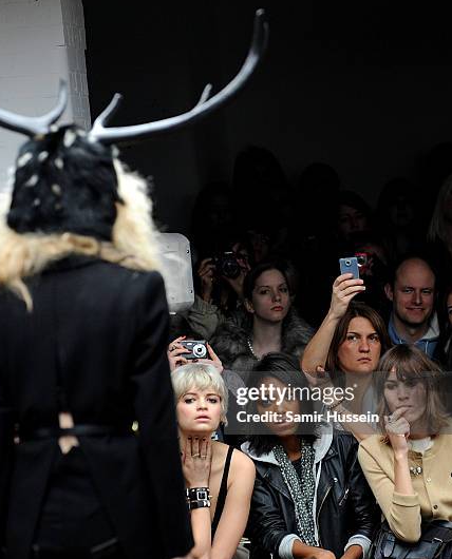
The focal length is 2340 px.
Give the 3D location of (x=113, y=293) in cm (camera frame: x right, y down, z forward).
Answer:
(-24, 3, 495)

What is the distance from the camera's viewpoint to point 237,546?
744cm

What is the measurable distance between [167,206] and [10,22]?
424 cm

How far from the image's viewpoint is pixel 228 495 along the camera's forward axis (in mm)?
7397

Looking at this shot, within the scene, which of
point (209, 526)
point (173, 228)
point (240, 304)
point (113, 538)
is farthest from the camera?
point (173, 228)

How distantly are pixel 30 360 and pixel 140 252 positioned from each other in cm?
36

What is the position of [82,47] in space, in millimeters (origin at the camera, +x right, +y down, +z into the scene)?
(-516, -836, 8433)

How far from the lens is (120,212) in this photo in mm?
5131

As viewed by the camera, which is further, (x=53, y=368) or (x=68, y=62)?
(x=68, y=62)

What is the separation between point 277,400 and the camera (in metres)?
7.95

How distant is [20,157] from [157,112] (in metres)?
7.56

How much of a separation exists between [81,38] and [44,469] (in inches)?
147

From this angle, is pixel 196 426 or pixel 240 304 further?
pixel 240 304

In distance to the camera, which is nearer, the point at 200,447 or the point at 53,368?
the point at 53,368

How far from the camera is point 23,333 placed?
4984 millimetres

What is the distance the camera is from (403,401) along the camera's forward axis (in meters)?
7.74

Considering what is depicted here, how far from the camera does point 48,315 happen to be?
497 cm

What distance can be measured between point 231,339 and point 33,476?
12.3 ft

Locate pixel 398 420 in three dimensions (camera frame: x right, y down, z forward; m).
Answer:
(0.57, 0.46, 7.66)

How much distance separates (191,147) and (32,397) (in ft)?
26.1

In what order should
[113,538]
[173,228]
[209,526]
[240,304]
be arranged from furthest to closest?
[173,228], [240,304], [209,526], [113,538]

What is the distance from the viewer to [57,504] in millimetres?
4922

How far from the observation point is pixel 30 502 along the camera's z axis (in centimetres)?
494
